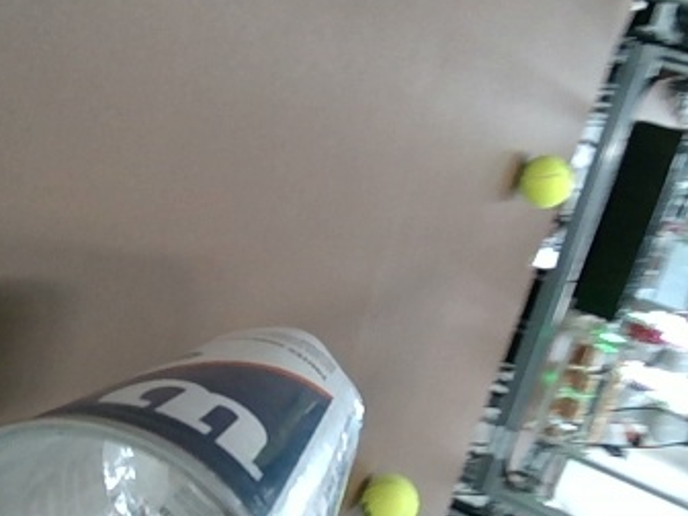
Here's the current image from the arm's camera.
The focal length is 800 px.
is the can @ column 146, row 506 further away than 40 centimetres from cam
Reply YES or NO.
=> NO
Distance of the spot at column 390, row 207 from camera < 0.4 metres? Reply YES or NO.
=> NO
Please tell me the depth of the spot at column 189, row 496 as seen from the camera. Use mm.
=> 234 millimetres
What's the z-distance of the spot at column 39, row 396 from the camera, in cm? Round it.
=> 34 centimetres
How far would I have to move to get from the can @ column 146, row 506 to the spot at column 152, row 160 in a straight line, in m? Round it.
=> 0.18 metres
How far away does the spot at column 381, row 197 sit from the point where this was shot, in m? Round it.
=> 0.63 metres
